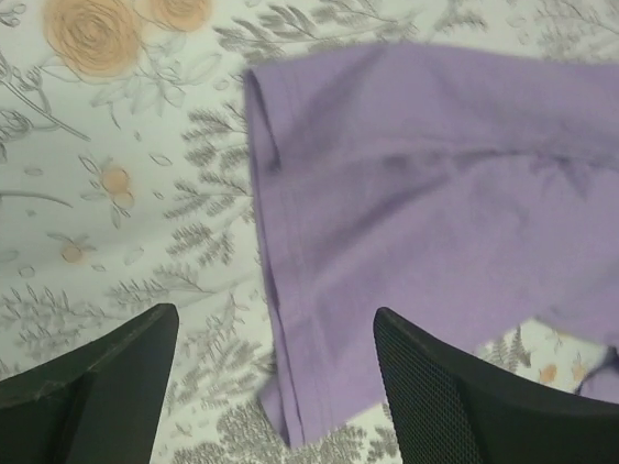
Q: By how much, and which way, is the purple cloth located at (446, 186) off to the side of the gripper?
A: right: 106 millimeters
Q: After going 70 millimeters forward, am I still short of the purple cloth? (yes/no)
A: yes
